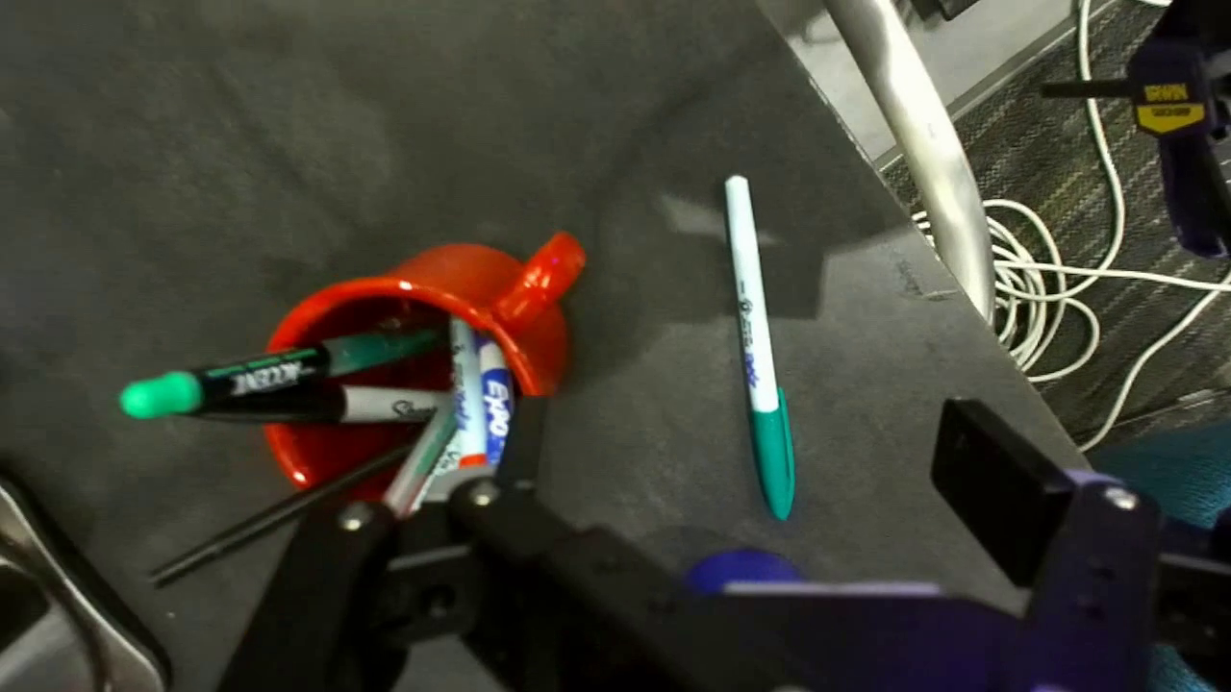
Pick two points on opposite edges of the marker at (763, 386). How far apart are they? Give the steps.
Real size ~ 14.7 cm
Edges: (732, 177), (784, 519)
Apparent size = sqrt((784 - 732)**2 + (519 - 177)**2) = 346 px
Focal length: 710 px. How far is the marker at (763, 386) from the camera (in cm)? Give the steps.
Distance from the camera = focal length * real size / apparent size = 710 * 14.7 / 346 = 30.2 cm
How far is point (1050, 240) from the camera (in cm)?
108.0
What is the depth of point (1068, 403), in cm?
116.1
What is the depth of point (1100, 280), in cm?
109.5
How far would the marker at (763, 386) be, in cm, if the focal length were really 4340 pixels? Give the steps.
Distance from the camera = focal length * real size / apparent size = 4340 * 14.7 / 346 = 184.4 cm
